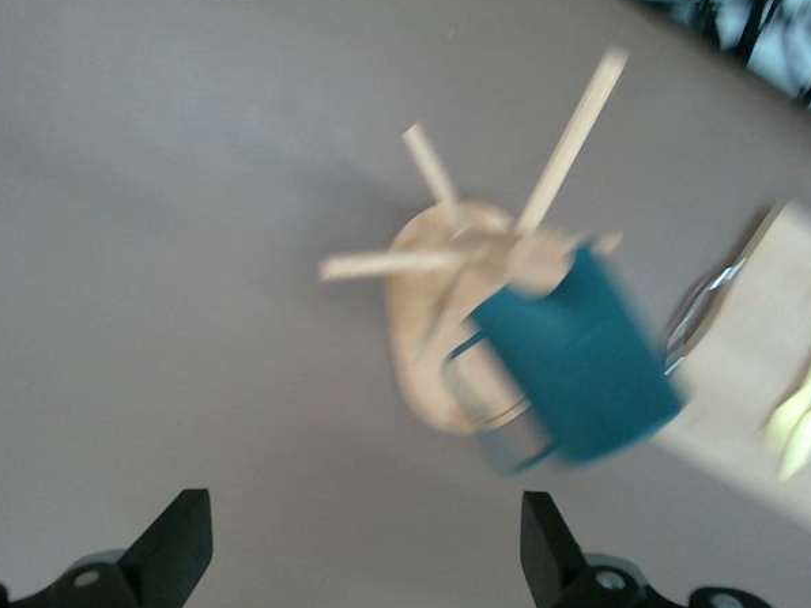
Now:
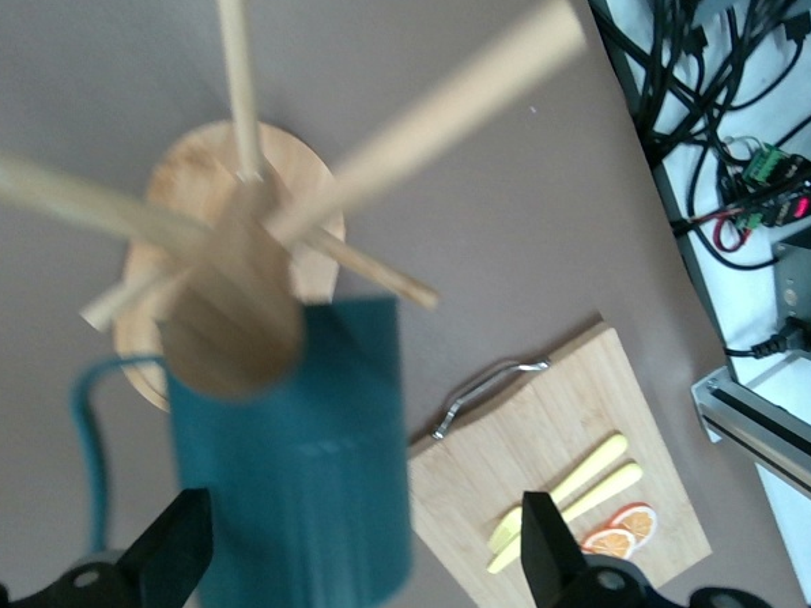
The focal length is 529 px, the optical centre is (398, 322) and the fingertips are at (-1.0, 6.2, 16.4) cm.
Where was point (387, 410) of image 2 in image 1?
[615, 306]
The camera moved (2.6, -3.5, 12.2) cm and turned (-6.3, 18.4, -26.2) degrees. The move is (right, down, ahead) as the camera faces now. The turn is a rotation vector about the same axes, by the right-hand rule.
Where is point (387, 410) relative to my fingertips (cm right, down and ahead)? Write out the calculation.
Same point in image 1: (615, 306)
Lens distortion: small
Corrected for the turn = (615, 306) rotated by (6.3, -18.4, 26.2) degrees = (438, 306)
Shift in y = 306 - 410 = -104 px
Pixels from centre = 306 - 322 = -16 px
Depth = (focal length · move down - pixels from centre · move ahead) / shift = (529 · (-3.5) - (-16) · 12.2) / (-104) = (-1851.5 - (-195.2)) / (-104) = -1656.3 / (-104) = 15.9 cm
Right of the camera = (x - centre x) · depth / focal length = (387 - 398) · 15.9 / 529 = -0.3 cm
Down from the camera = (y - centre y) · depth / focal length = (410 - 322) · 15.9 / 529 = 2.6 cm
From the fingertips = (right, down, depth) - fingertips = (-0.3, 2.6, 15.9) - (-1.0, 6.2, 16.4) = (0.7, -3.6, -0.5) cm
Would closing now pinch that exact spot? no
